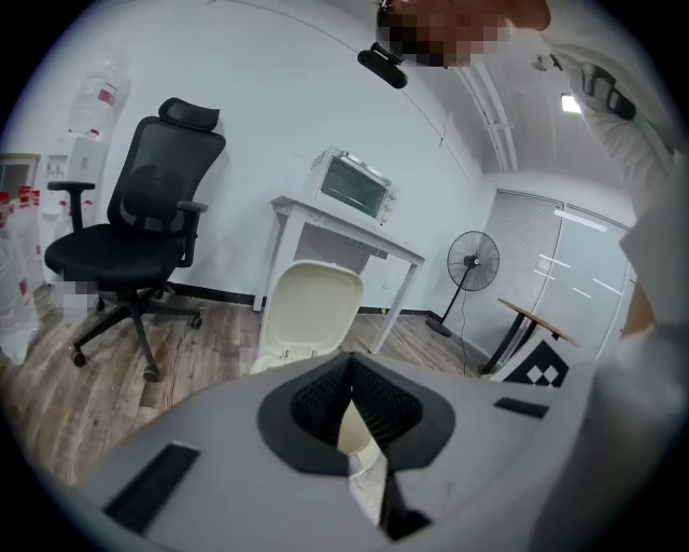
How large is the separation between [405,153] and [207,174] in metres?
1.501

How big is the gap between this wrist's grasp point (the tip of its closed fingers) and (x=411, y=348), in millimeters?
1453

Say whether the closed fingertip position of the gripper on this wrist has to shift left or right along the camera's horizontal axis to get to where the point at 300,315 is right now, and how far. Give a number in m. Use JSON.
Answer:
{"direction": "left", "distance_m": 0.101}

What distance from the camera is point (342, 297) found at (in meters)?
0.338

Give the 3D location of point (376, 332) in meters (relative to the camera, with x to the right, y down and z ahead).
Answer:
(0.263, 0.531, 1.379)

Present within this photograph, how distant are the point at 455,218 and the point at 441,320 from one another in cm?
145.9

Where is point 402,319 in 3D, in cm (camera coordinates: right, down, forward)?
(68.0, 57.6, 189.3)

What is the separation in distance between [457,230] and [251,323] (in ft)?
8.646

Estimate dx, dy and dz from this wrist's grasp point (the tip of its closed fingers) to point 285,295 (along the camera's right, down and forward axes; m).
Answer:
(-0.119, -0.011, 0.175)

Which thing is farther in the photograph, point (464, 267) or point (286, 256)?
point (464, 267)

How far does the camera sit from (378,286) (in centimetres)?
164.4

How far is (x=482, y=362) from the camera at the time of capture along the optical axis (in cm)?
145.4

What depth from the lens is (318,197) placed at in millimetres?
620

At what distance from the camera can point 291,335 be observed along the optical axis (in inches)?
13.02

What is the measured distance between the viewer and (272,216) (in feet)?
3.077

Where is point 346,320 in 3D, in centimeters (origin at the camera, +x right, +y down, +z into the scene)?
(-0.1, 10.9, 36.0)

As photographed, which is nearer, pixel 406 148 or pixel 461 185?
pixel 406 148

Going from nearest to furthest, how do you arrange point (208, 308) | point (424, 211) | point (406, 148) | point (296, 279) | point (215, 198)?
point (296, 279) < point (215, 198) < point (208, 308) < point (406, 148) < point (424, 211)

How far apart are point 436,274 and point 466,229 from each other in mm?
950

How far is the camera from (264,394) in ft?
0.198

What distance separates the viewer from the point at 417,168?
1333mm

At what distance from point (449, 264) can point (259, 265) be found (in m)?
2.038

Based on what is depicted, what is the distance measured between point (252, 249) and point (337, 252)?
2.018 ft

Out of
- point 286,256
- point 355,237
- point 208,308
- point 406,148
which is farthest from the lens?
point 406,148

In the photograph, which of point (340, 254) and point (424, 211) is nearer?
point (340, 254)

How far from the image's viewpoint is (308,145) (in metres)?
0.862

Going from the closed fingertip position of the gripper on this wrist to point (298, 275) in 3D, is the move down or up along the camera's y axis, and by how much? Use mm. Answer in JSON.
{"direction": "up", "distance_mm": 49}
